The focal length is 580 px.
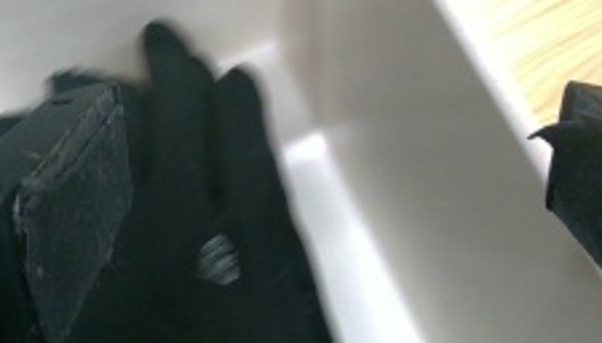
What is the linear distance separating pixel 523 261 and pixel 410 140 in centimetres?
5.8

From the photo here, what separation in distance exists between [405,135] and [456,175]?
29mm

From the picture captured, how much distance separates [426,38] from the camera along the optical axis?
17.0 cm

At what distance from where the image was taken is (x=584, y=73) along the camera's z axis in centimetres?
31.8

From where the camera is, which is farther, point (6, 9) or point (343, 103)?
point (343, 103)

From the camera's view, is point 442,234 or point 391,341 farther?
point 391,341

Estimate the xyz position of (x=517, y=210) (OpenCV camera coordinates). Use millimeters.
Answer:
(59, 10, 159)

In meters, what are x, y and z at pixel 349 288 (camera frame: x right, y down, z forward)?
(0.021, 0.051, 0.262)

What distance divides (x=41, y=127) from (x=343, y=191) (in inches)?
7.90

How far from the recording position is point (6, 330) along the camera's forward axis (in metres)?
0.073

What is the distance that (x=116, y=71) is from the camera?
0.846 feet

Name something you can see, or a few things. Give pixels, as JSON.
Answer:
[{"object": "black glove", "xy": [204, 320]}]

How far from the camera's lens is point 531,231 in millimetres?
157

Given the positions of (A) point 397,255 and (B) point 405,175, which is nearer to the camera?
(B) point 405,175

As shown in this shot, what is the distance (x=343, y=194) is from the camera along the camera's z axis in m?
0.275

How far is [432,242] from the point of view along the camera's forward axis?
0.220 metres

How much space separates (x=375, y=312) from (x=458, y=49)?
0.140 metres

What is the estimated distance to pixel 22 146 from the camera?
0.257 feet
